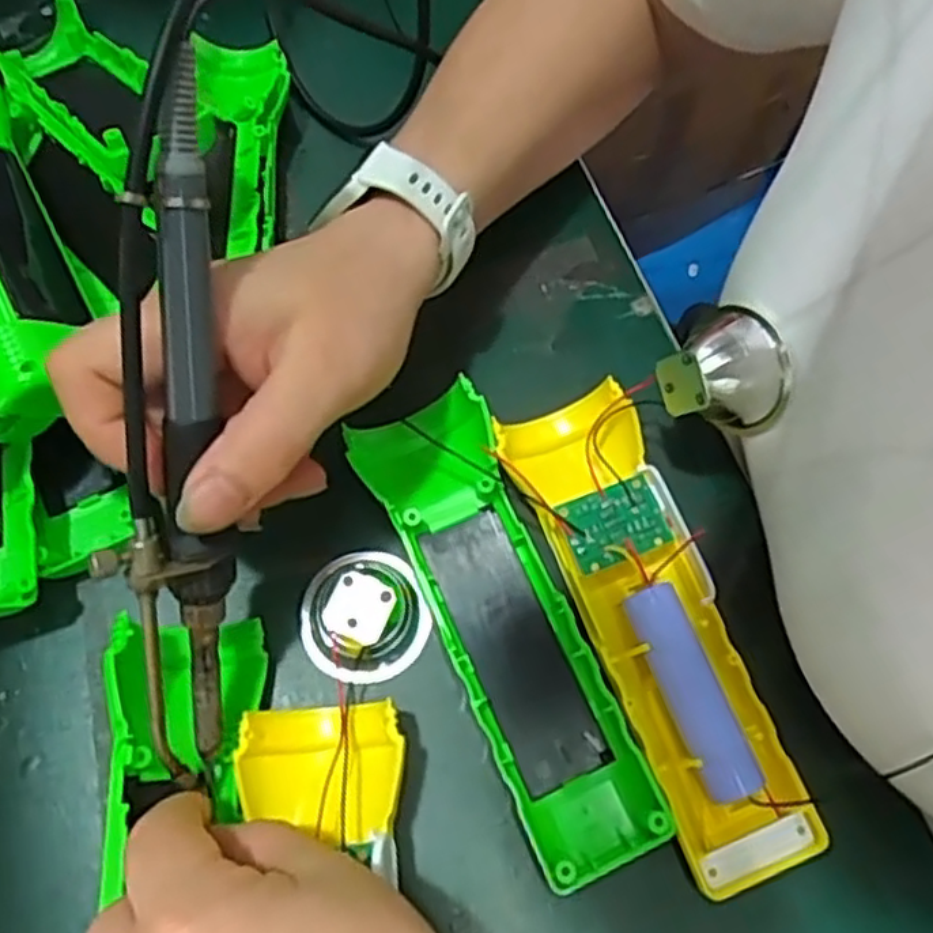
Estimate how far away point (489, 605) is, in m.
0.281
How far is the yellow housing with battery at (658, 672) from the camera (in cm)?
29.3
